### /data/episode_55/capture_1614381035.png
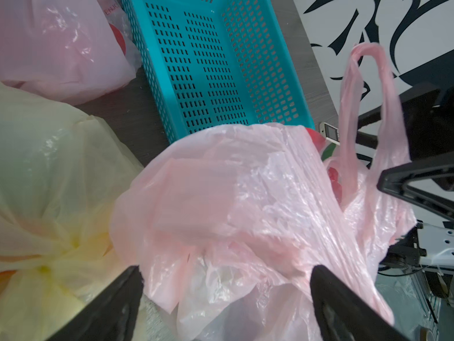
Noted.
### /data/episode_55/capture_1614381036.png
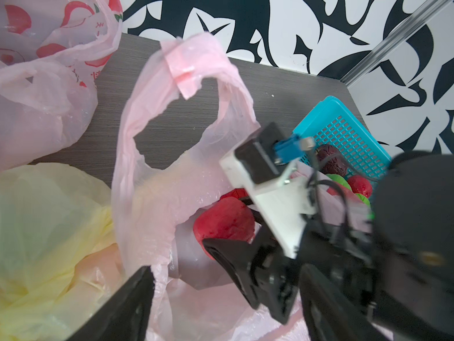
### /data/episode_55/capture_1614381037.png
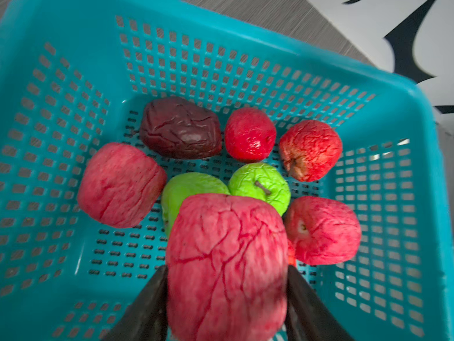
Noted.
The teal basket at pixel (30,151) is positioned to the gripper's left.
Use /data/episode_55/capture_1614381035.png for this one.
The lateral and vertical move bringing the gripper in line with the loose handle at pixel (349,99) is 4 inches to the right and 2 inches up.
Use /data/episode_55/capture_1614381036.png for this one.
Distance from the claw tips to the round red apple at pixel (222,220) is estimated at 5 inches.
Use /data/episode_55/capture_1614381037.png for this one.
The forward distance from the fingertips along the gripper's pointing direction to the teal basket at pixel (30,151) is 3 inches.
